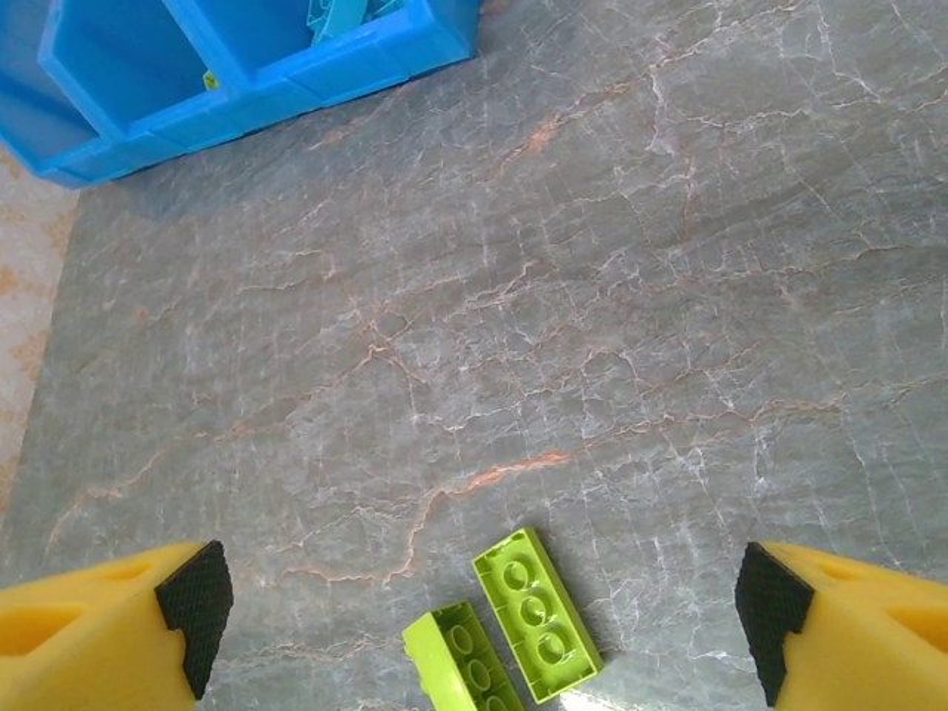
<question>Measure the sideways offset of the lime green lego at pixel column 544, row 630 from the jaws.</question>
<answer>Right: 2.7 centimetres</answer>
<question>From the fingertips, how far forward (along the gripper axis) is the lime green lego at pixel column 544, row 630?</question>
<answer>Approx. 10.1 centimetres</answer>
